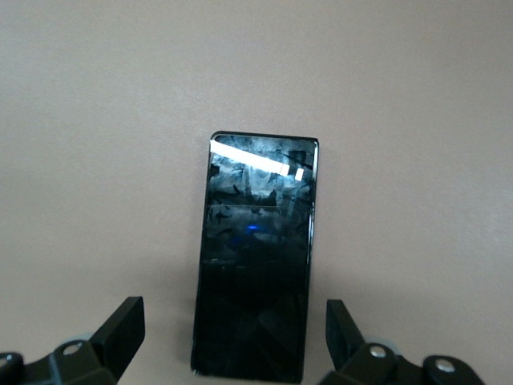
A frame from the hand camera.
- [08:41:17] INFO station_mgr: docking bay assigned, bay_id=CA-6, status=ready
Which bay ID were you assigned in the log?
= The log gives the assigned bay ID as CA-6.
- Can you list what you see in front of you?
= I see a shiny black phone-like slab on a plain beige surface, plus the two black jaws of my gripper.
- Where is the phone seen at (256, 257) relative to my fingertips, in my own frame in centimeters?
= 1.0 right, 1.7 up, 3.0 forward
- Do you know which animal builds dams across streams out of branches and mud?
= Beavers build dams across streams out of branches and mud.
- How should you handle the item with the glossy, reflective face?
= I should grip it gently by its long edges, without pressing hard on the glossy face or letting it drop.
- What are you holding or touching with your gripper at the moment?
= I'm not holding or touching anything; my jaws are open and empty.
